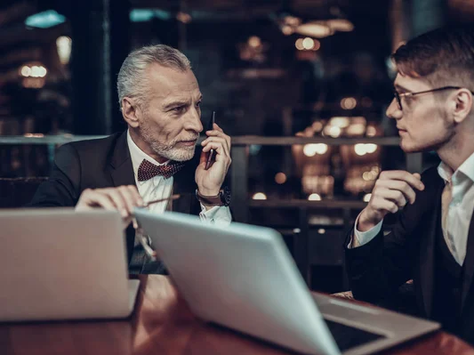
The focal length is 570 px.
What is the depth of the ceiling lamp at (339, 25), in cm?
746.9
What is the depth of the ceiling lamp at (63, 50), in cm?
746.9
